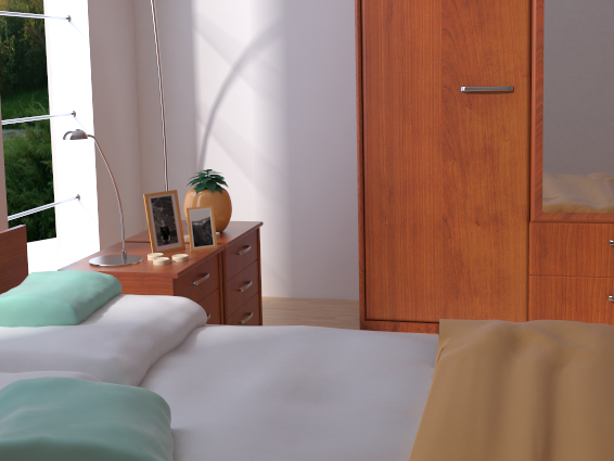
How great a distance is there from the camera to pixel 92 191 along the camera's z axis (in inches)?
151

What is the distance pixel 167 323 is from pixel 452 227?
1.44 meters

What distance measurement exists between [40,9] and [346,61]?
102 inches

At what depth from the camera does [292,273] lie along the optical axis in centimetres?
419

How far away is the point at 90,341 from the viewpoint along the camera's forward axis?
2.18 metres

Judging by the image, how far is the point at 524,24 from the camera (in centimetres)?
335

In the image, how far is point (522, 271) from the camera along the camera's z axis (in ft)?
11.5

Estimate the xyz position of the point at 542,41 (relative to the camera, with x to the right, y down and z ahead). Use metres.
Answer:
(0.82, -0.66, 3.35)

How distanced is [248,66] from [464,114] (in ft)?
3.48

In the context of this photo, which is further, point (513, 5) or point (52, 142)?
point (52, 142)

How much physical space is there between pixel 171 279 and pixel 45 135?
343 centimetres

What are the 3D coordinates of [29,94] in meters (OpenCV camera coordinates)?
(-1.68, -0.82, 5.74)

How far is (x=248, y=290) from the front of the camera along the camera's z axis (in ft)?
11.5

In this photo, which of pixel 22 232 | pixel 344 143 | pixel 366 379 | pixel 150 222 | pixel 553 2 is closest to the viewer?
pixel 366 379

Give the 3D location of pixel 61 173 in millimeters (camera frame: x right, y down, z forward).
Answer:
(-992, -232, 3847)

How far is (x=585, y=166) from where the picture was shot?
339cm

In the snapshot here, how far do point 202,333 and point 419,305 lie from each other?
132 centimetres

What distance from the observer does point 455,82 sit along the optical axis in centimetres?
344

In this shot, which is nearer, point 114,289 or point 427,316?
point 114,289

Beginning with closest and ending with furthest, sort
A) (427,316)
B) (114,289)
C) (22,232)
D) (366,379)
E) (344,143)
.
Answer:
(366,379)
(114,289)
(22,232)
(427,316)
(344,143)

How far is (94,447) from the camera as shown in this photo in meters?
1.49

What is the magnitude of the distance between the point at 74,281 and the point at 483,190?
5.30 feet

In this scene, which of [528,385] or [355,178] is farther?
[355,178]
